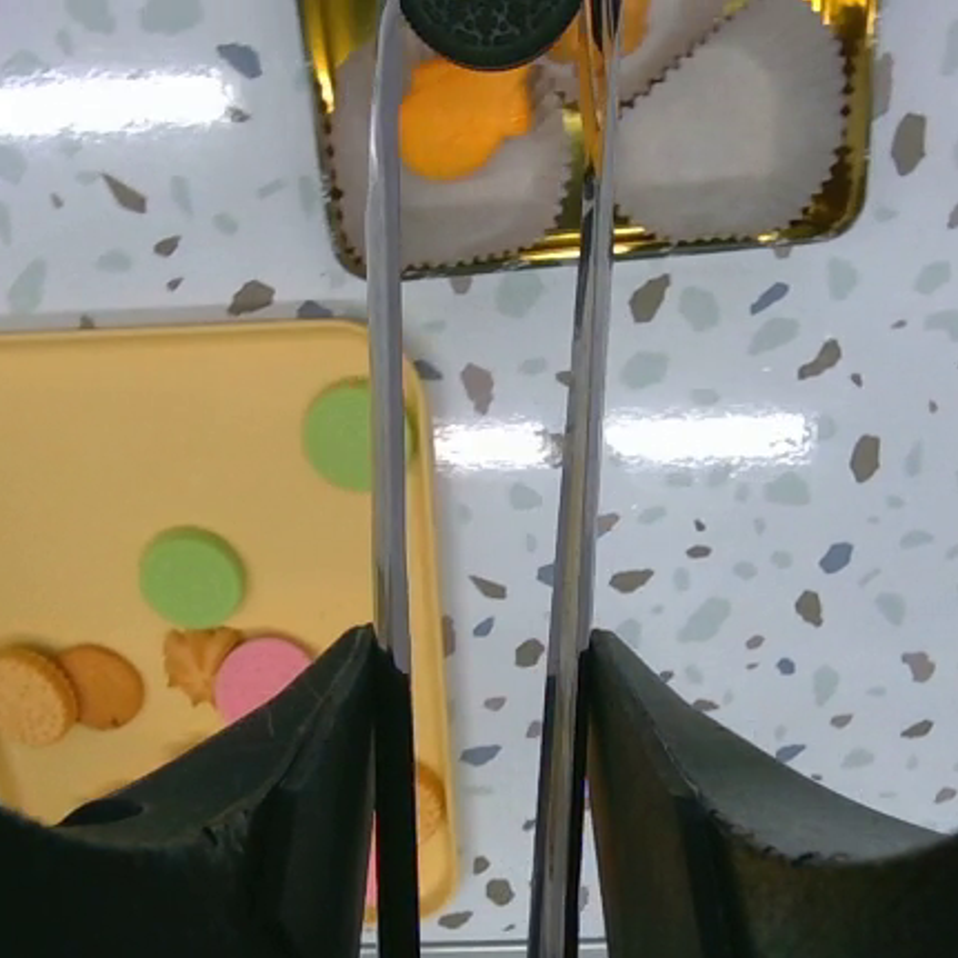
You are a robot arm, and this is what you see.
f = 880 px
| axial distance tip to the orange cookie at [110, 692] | 0.119 m |
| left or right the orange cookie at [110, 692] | left |
